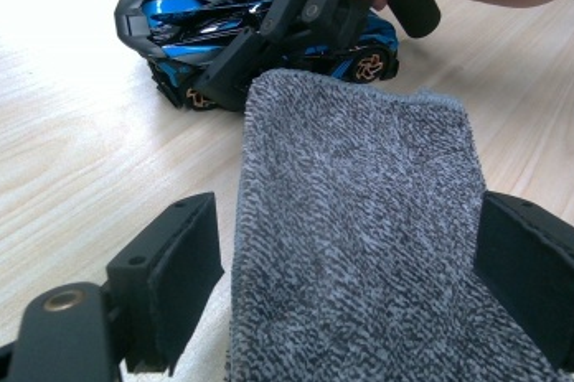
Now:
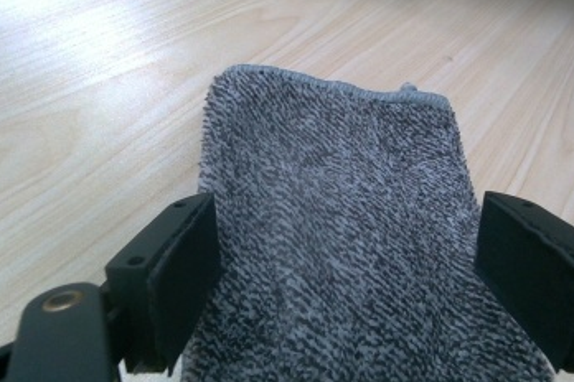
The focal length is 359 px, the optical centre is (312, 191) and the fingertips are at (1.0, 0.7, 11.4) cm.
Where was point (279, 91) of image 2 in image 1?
[311, 92]
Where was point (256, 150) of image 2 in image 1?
[292, 142]
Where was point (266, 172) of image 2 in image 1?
[302, 160]
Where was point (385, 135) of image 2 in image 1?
[405, 133]
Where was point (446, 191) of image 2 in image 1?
[460, 182]
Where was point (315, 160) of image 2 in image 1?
[344, 153]
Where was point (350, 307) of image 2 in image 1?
[380, 275]
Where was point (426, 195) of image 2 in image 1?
[443, 184]
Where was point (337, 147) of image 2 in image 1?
[363, 142]
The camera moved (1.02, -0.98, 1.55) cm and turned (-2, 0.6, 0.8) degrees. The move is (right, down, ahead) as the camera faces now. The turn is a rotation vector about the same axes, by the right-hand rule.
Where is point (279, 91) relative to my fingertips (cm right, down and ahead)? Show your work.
In image 1: (311, 92)
Lens distortion: small
Without the rotation = (311, 92) rotated by (2, -0.6, -0.8) degrees = (306, 78)
Shift in x = 306 - 279 = 27 px
Pixels from centre = 306 - 312 = -6 px
Depth = (focal length × move right - pixels from centre × move ahead) / shift = (359 × 1.02 - (-6) × 1.55) / 27 = (366.18 - (-9.3)) / 27 = 375.48 / 27 = 13.9 cm
Right of the camera = (x - centre x) × depth / focal length = (279 - 312) × 13.9 / 359 = -1.3 cm
Down from the camera = (y - centre y) × depth / focal length = (91 - 191) × 13.9 / 359 = -3.9 cm
From the fingertips = (right, down, depth) - fingertips = (-1.3, -3.9, 13.9) - (1.0, 0.7, 11.4) = (-2.3, -4.6, 2.5) cm
Between the fingers? no
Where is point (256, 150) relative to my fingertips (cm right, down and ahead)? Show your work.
In image 1: (292, 142)
Lens distortion: small
Without the rotation = (292, 142) rotated by (2, -0.6, -0.8) degrees = (287, 129)
Shift in x = 287 - 256 = 31 px
Pixels from centre = 287 - 312 = -25 px
Depth = (focal length × move right - pixels from centre × move ahead) / shift = (359 × 1.02 - (-25) × 1.55) / 31 = (366.18 - (-38.75)) / 31 = 404.93 / 31 = 13.1 cm
Right of the camera = (x - centre x) × depth / focal length = (256 - 312) × 13.1 / 359 = -2.0 cm
Down from the camera = (y - centre y) × depth / focal length = (150 - 191) × 13.1 / 359 = -1.5 cm
From the fingertips = (right, down, depth) - fingertips = (-2.0, -1.5, 13.1) - (1.0, 0.7, 11.4) = (-3.0, -2.2, 1.7) cm
Between the fingers? no
